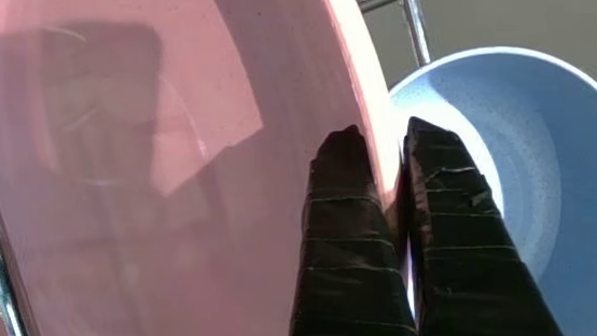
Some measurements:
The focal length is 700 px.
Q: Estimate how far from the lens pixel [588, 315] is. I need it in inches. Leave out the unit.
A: 9
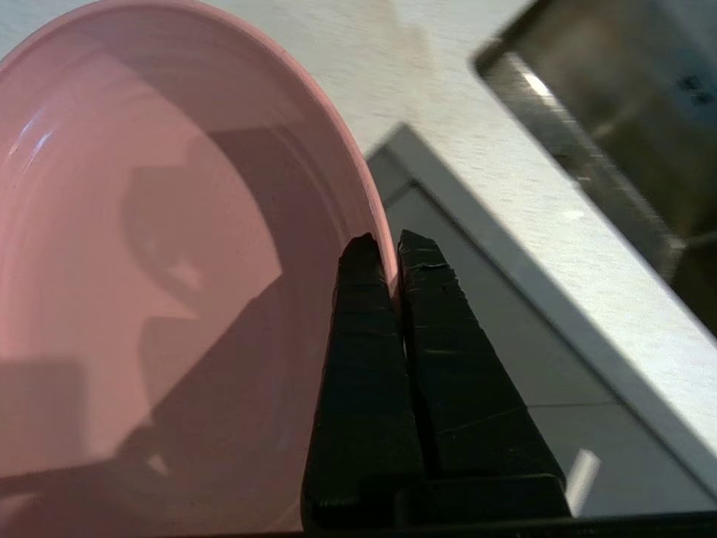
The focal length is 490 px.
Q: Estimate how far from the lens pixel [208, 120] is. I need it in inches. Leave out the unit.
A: 6
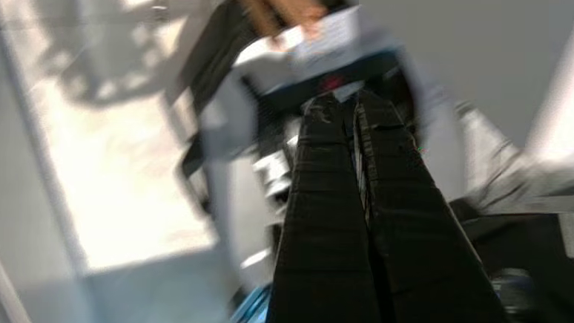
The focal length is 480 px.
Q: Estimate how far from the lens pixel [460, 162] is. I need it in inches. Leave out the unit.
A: 37
